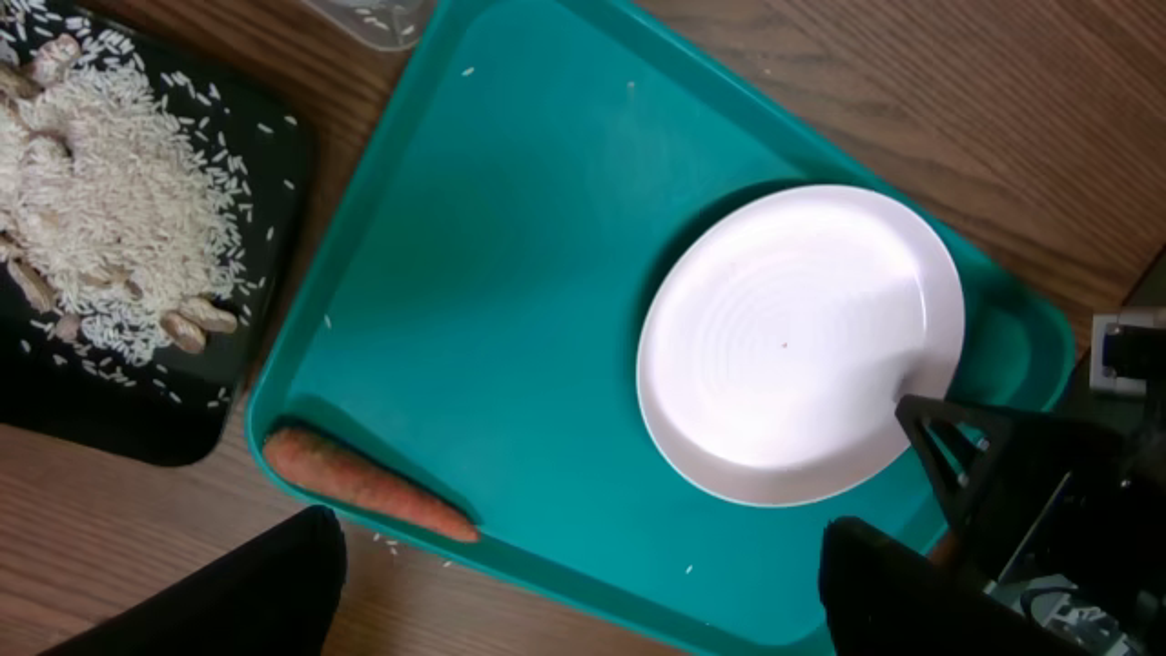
Test: the white plate width greater than 14 in? no
How far is the black tray near 132,421 from me, looking through this camera? Report lengths in inches. Roughly is fine. Roughly 12 in.
Which sits in front relative to the camera, the white plate or the teal tray near 572,139? The closer one is the teal tray.
How far back from the lens is the carrot? Report lengths in inches. Roughly is fine. That's 12 in.
